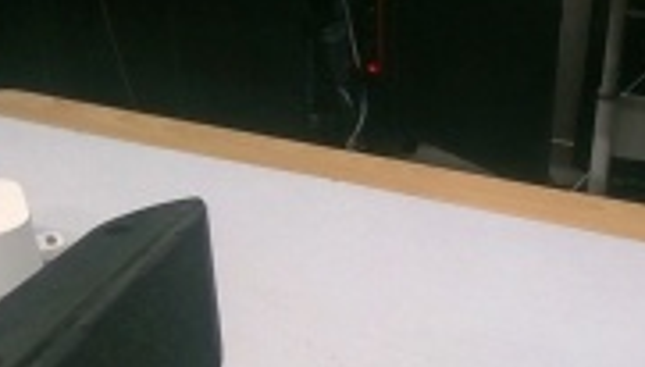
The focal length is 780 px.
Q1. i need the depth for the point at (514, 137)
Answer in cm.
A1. approximately 225.5 cm

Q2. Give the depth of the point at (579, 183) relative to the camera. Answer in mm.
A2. approximately 2080 mm

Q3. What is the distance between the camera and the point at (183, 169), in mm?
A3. approximately 516 mm

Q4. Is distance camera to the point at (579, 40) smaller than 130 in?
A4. yep

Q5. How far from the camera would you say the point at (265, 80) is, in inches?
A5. approximately 69.8 in

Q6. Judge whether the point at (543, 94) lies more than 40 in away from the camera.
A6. yep

